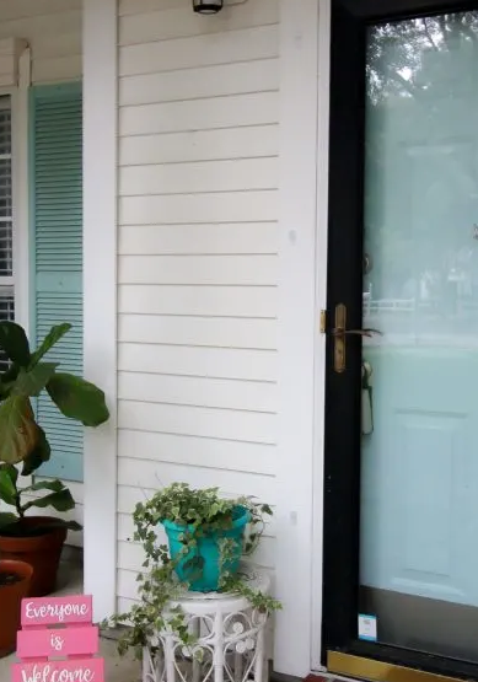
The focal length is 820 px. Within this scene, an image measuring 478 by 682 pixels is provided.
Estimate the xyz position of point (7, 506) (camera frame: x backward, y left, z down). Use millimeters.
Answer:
(-4156, 1164, 840)

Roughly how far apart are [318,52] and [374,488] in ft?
4.57

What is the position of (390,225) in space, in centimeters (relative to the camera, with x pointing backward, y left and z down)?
(-259, -48, -36)

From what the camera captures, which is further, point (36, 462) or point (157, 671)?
point (36, 462)

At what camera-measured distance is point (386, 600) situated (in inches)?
103

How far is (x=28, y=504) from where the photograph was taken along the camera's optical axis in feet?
11.5

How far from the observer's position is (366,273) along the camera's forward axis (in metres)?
2.61

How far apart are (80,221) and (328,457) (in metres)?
1.90

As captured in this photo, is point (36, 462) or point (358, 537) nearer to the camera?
point (358, 537)

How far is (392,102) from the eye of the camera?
102 inches

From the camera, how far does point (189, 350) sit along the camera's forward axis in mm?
2910

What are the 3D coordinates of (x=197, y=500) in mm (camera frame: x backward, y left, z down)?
(-2503, 127, 491)

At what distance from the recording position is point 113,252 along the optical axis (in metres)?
3.05

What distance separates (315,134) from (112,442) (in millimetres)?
1341

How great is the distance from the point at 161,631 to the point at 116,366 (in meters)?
1.07

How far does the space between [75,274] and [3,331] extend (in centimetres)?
90

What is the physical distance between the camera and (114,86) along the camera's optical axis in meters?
3.03

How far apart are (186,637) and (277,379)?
2.84 ft

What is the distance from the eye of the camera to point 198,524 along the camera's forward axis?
2411 mm

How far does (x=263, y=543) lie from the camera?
8.97 ft

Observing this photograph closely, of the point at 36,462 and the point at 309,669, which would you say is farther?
the point at 36,462
